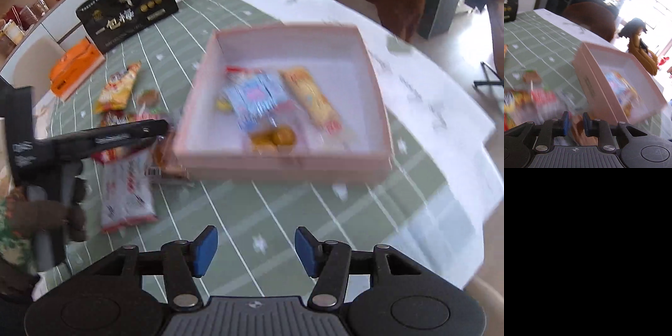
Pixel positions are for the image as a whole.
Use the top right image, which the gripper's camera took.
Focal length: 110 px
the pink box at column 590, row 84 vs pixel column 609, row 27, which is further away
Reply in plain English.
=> Of the pink box at column 590, row 84 and pixel column 609, row 27, the one farther from the camera is pixel column 609, row 27.
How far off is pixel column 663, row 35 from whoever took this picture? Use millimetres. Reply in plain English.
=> Pixel column 663, row 35 is at a depth of 3459 mm.
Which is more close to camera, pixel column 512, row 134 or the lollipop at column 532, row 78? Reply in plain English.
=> Between pixel column 512, row 134 and the lollipop at column 532, row 78, the one more in the foreground is pixel column 512, row 134.
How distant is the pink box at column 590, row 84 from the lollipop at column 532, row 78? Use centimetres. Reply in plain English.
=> As the crow flies, the lollipop at column 532, row 78 to the pink box at column 590, row 84 is 11.0 cm.
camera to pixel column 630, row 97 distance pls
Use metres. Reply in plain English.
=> The estimated depth of pixel column 630, row 97 from the camera is 0.275 m.
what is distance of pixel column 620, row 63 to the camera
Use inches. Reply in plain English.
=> The z-distance from the camera to pixel column 620, row 63 is 14.3 in.
